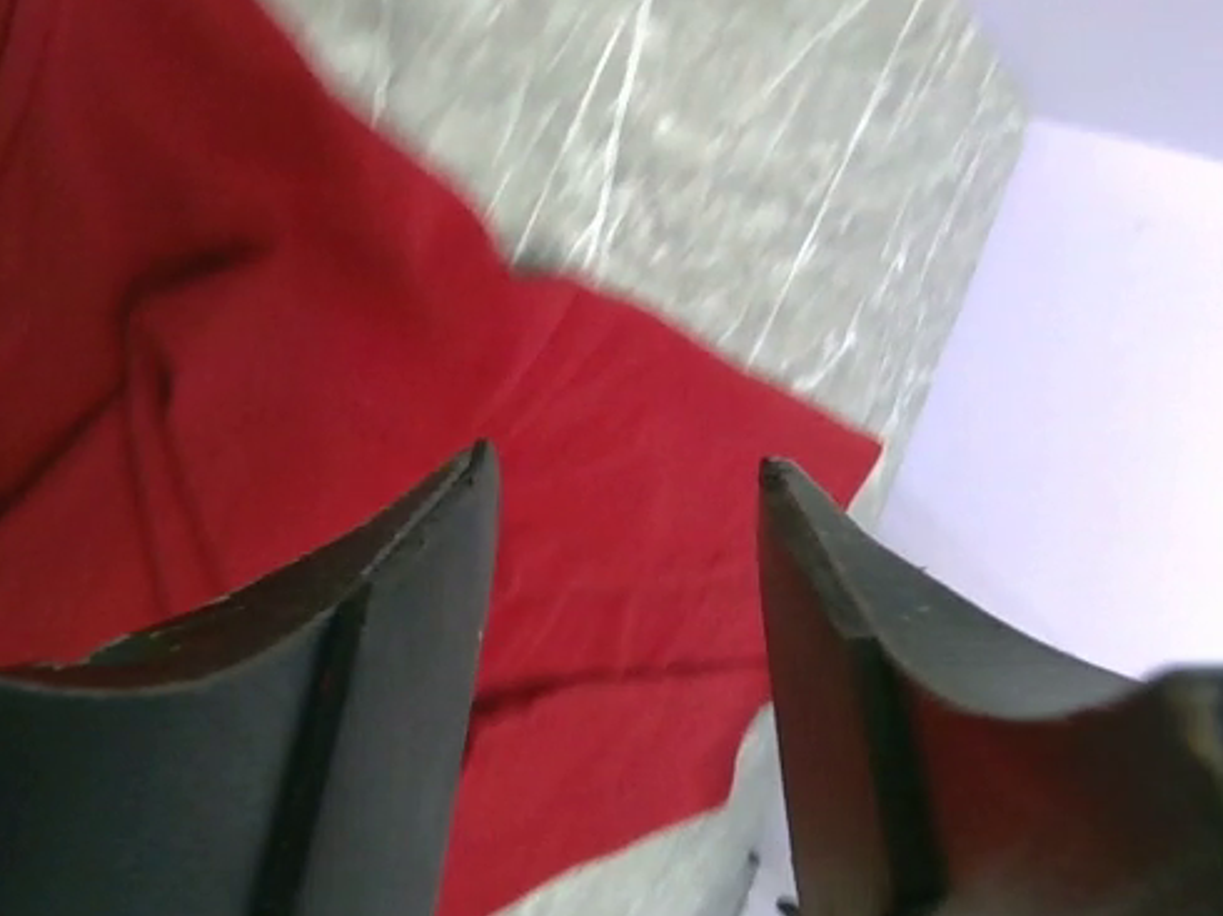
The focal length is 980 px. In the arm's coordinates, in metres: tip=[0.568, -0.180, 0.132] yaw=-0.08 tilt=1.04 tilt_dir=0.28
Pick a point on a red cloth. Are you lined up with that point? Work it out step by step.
Red cloth: at (183, 320)
Spot straight below the gripper: (224, 301)
Error right in the image ≈ -0.009 m
Error up in the image ≈ 0.000 m
Image right, in the arm's axes = (cos(yaw), sin(yaw)) = (cos(-0.08), sin(-0.08)) = (0.997, -0.080)
Image up, in the arm's axes = (-sin(yaw), cos(yaw)) = (0.080, 0.997)
Move = error right * image right + error up * image up = -0.009 * (0.997, -0.080) + 0.000 * (0.080, 0.997) = (-0.009, 0.001) m
Goal = tip + move = (0.568, -0.180) + (-0.009, 0.001) = (0.559, -0.179) m
Distance to move = sqrt((-0.009)^2 + 0.001^2) = 0.009 m
Lined up (within 0.02 m)? 0.009 < 0.02, so yes
